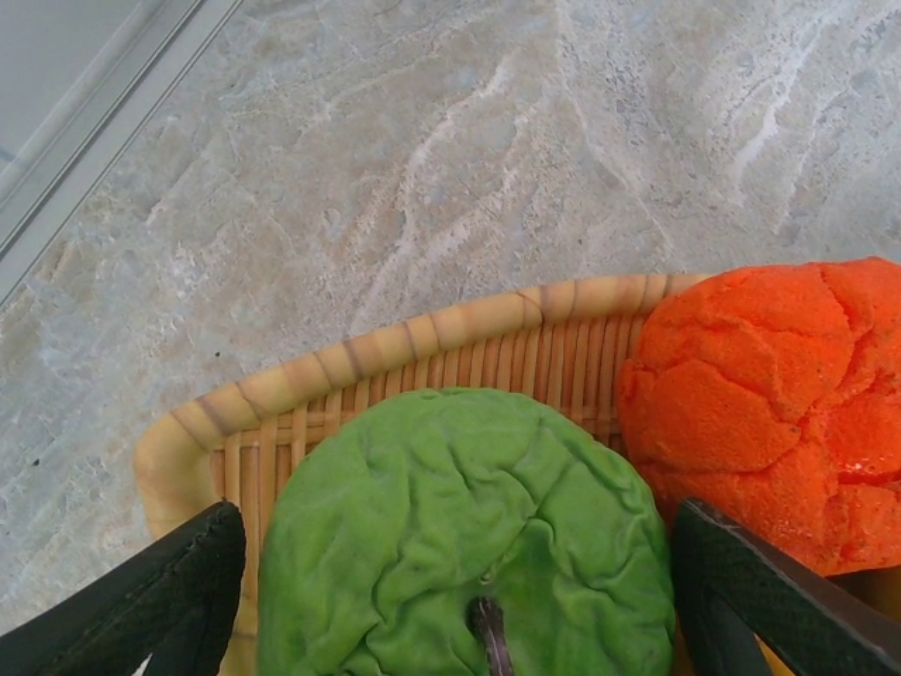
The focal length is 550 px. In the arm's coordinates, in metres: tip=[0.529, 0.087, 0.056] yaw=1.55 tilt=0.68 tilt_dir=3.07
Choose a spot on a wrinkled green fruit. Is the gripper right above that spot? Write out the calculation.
Wrinkled green fruit: at (465, 535)
Going straight down, the gripper lands at: (456, 530)
Error right in the image ~ 0.000 m
Error up in the image ~ 0.002 m
Image right, in the arm's axes = (cos(yaw), sin(yaw)) = (cos(1.55), sin(1.55)) = (0.021, 1.000)
Image up, in the arm's axes = (-sin(yaw), cos(yaw)) = (-1.000, 0.021)
Move = error right * image right + error up * image up = 0.000 * (0.021, 1.000) + 0.002 * (-1.000, 0.021) = (-0.002, 0.000) m
Goal = tip + move = (0.529, 0.087) + (-0.002, 0.000) = (0.527, 0.087) m
Distance to move = sqrt((-0.002)**2 + 0.000**2) = 0.002 m
Lined up (within 0.02 m)? 0.002 < 0.02, so yes
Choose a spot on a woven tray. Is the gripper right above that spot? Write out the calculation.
Woven tray: at (423, 338)
Going straight down, the gripper lands at: (456, 530)
Error right in the image ~ -0.007 m
Error up in the image ~ 0.039 m
Image right, in the arm's axes = (cos(yaw), sin(yaw)) = (cos(1.55), sin(1.55)) = (0.021, 1.000)
Image up, in the arm's axes = (-sin(yaw), cos(yaw)) = (-1.000, 0.021)
Move = error right * image right + error up * image up = -0.007 * (0.021, 1.000) + 0.039 * (-1.000, 0.021) = (-0.039, -0.006) m
Goal = tip + move = (0.529, 0.087) + (-0.039, -0.006) = (0.490, 0.081) m
Distance to move = sqrt((-0.039)**2 + (-0.006)**2) = 0.039 m
Lined up (within 0.02 m)? 0.039 >= 0.02, so no
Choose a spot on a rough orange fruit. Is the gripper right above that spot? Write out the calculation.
Rough orange fruit: at (767, 409)
Going straight down, the gripper lands at: (456, 530)
Error right in the image ~ 0.051 m
Error up in the image ~ 0.020 m
Image right, in the arm's axes = (cos(yaw), sin(yaw)) = (cos(1.55), sin(1.55)) = (0.021, 1.000)
Image up, in the arm's axes = (-sin(yaw), cos(yaw)) = (-1.000, 0.021)
Move = error right * image right + error up * image up = 0.051 * (0.021, 1.000) + 0.020 * (-1.000, 0.021) = (-0.019, 0.051) m
Goal = tip + move = (0.529, 0.087) + (-0.019, 0.051) = (0.510, 0.138) m
Distance to move = sqrt((-0.019)**2 + 0.051**2) = 0.054 m
Lined up (within 0.02 m)? 0.054 >= 0.02, so no
